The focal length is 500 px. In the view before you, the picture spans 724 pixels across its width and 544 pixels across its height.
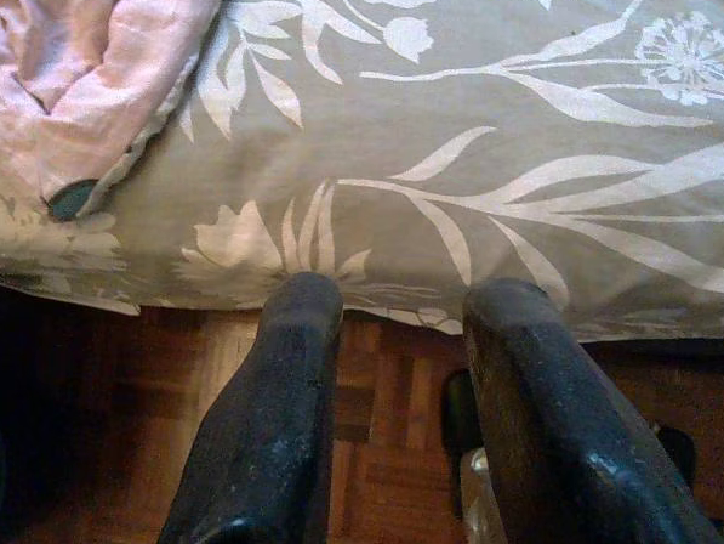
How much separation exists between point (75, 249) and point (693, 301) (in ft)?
1.158

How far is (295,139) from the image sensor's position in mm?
258

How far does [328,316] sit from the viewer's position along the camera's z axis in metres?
0.084

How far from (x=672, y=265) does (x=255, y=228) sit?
0.221 metres

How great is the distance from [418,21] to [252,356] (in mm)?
241

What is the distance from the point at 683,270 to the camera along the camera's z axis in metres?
0.249

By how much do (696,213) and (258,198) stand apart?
22.5 cm

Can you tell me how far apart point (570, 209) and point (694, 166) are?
0.063m

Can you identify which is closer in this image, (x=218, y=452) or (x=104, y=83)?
(x=218, y=452)

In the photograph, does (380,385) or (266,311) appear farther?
(380,385)

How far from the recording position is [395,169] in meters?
0.254

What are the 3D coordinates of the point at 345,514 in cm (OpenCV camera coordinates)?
(-2.2, 31.6, 63.5)

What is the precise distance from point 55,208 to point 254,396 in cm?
25.0

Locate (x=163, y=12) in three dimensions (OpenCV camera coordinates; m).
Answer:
(-0.098, -0.128, 0.241)

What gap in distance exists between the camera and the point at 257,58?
26.0 centimetres

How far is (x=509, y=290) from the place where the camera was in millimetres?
90

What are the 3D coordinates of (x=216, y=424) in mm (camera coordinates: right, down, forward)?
(-18, 19, 61)

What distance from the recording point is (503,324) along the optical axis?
7.8 centimetres

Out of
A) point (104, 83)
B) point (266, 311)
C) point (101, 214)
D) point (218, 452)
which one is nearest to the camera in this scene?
point (218, 452)

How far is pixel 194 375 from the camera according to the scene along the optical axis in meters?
0.706

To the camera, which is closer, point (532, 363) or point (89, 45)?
point (532, 363)

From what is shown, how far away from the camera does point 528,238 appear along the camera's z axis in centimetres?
25.4

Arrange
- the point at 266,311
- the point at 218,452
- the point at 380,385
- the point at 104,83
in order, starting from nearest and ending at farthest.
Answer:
the point at 218,452 → the point at 266,311 → the point at 104,83 → the point at 380,385
